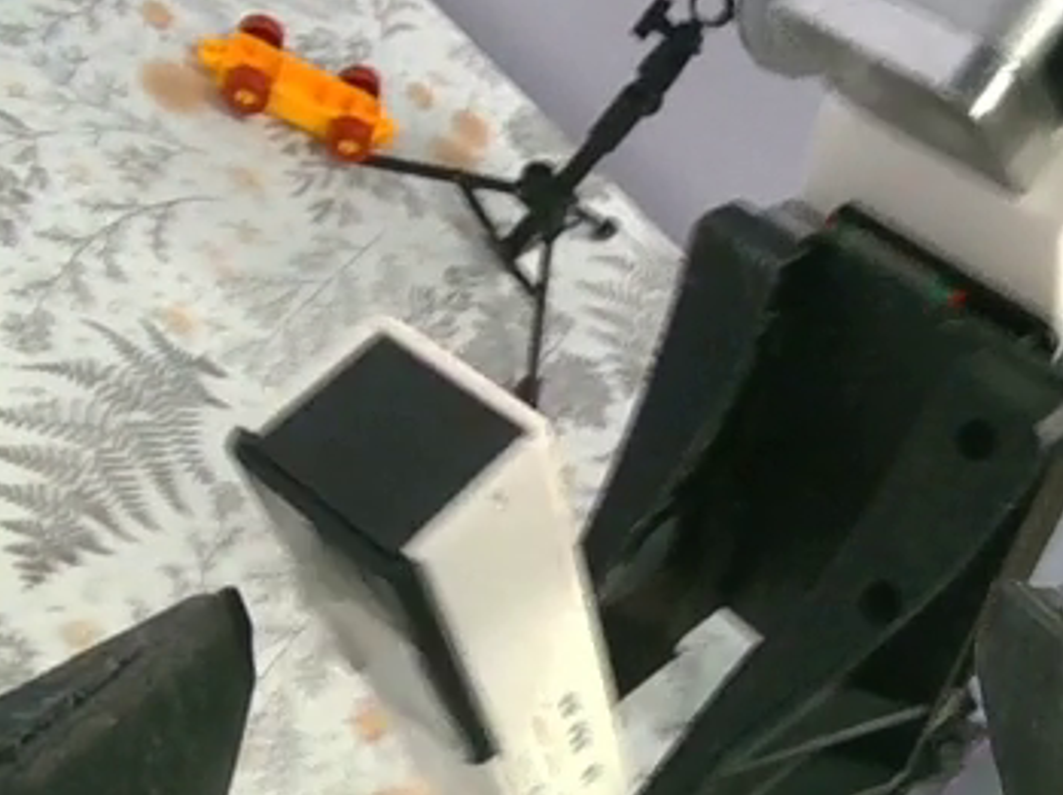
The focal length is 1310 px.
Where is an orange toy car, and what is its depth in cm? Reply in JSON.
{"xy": [321, 98], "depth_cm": 76.8}
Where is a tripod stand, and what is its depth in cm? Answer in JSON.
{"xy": [546, 184], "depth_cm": 78.0}
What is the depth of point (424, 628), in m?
0.142
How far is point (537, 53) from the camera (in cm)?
94.0
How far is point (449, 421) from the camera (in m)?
0.142
